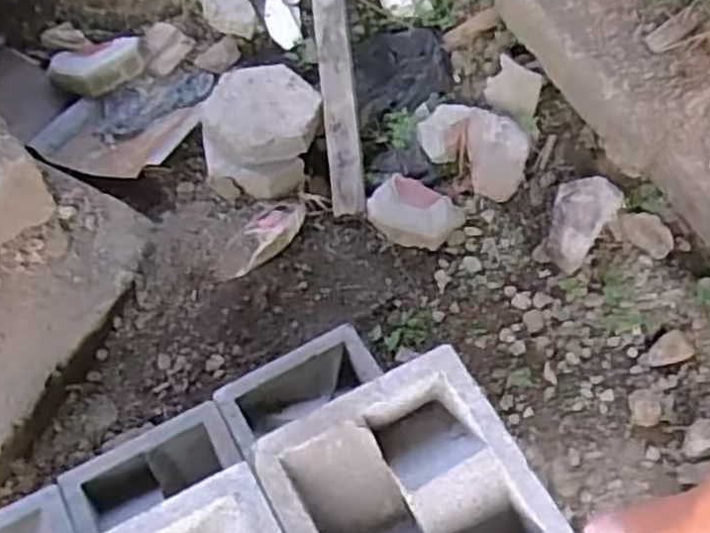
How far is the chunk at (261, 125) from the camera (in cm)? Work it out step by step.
Edges: (261, 65), (261, 200)
Physical size ~ 24.8 cm
Apparent size = 200 - 65 = 135 px
Focal length ~ 780 px
Depth = focal length * physical size / apparent size = 780 * 24.8 / 135 = 143.3 cm
